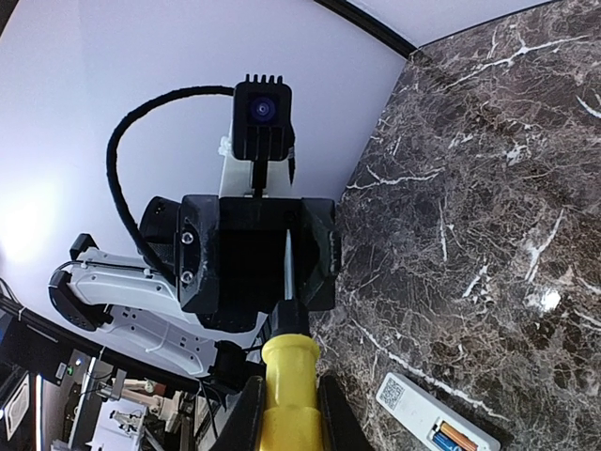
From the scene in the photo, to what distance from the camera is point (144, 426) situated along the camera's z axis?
114.46 inches

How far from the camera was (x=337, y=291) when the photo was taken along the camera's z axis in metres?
0.521

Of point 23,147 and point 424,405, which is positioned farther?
point 23,147

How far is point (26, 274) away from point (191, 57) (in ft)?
2.185

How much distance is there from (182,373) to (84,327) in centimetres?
42.8

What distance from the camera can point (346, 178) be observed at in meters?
0.718

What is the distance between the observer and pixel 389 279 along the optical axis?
40.9 centimetres

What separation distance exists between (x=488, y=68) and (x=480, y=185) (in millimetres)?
194

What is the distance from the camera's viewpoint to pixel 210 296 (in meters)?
0.151

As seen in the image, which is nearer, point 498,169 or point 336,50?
point 498,169

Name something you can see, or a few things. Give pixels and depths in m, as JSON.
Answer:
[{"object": "batteries", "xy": [451, 437], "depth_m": 0.202}]

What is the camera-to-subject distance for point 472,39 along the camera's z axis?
0.412 m

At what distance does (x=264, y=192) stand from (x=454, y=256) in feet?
0.750

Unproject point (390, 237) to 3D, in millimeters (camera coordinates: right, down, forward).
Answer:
(141, 16, 447)

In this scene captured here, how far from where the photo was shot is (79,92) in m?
0.557

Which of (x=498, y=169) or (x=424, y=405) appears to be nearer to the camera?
(x=424, y=405)

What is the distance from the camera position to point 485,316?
25.0 cm

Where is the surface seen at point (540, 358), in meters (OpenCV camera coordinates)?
(0.190, 0.101, 0.180)
